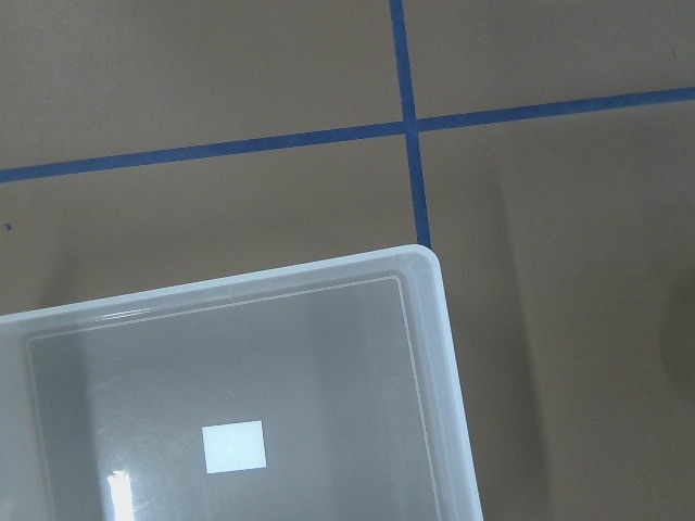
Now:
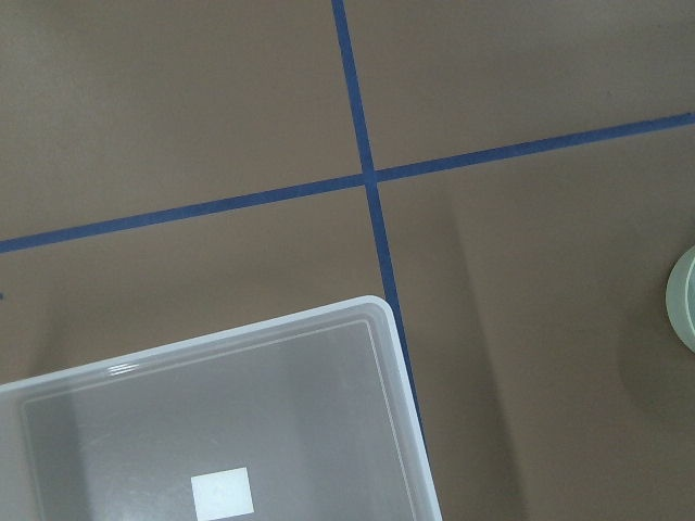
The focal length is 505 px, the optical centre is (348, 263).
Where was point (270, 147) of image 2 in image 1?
[306, 85]
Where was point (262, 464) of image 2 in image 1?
[278, 418]
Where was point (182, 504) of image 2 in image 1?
[192, 454]
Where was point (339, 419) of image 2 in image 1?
[361, 378]
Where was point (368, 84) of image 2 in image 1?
[416, 24]
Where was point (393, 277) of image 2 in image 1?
[428, 233]
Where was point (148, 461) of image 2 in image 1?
[158, 409]
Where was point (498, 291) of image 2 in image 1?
[539, 256]
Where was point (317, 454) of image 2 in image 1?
[336, 412]
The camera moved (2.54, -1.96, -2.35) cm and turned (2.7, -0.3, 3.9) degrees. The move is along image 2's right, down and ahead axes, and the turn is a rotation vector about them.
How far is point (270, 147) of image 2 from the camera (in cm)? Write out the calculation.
Same point in image 1: (306, 85)
Lens distortion: small
With the camera's turn undone = (306, 85) rotated by (-2.7, 0.3, -3.9) degrees = (298, 115)
Disparity in y = 115 − 147 = -32 px
Pixels from centre = 115 − 263 = -148 px
Depth = (focal length × move down − pixels from centre × move ahead) ÷ disparity = (505 × (-1.96) − (-148) × (-2.35)) ÷ (-32) = (-989.8 − 347.8) ÷ (-32) = -1337.6 ÷ (-32) = 41.8 cm
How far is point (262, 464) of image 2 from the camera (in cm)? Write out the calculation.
Same point in image 1: (278, 418)
Lens distortion: small
With the camera's turn undone = (278, 418) rotated by (-2.7, 0.3, -3.9) degrees = (291, 449)
Disparity in x = 291 − 262 = 29 px
Pixels from centre = 291 − 348 = -57 px
Depth = (focal length × move right − pixels from centre × move ahead) ÷ disparity = (505 × 2.54 − (-57) × (-2.35)) ÷ 29 = (1282.7 − 133.95) ÷ 29 = 1148.75 ÷ 29 = 39.6 cm
